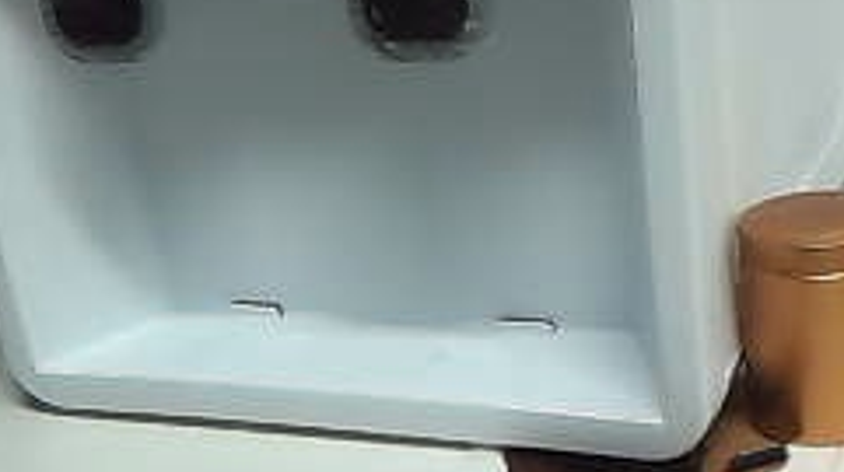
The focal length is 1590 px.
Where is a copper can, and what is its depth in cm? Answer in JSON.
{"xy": [814, 281], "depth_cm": 45.2}
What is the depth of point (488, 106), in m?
0.477
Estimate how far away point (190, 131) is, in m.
0.522
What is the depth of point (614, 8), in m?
0.448
